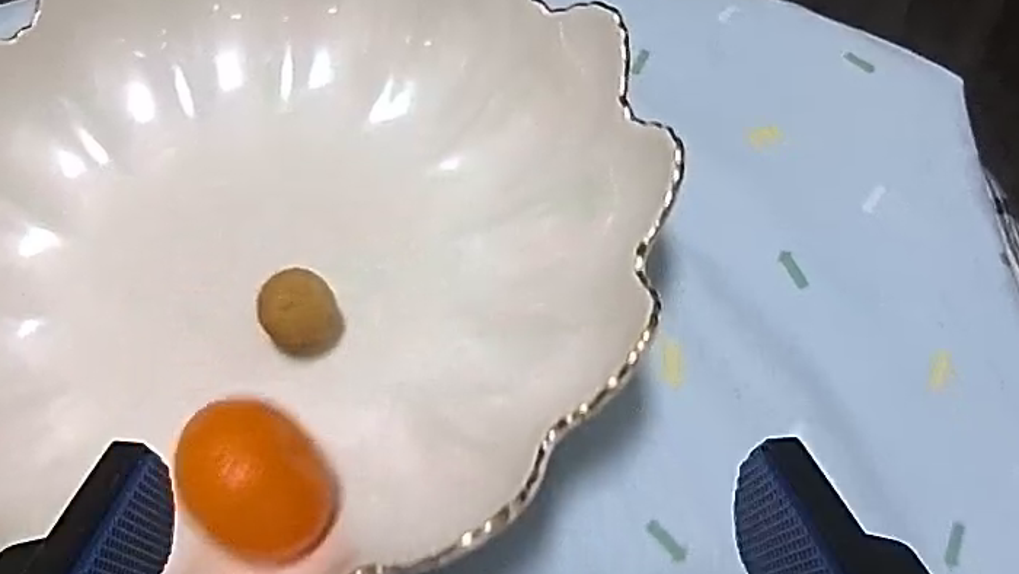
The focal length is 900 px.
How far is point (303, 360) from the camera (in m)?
0.29
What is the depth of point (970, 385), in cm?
26.5
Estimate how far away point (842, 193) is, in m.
0.32
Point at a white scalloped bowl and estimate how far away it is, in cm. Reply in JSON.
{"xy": [347, 104], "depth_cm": 35.5}
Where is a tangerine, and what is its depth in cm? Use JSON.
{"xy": [249, 471], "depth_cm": 22.7}
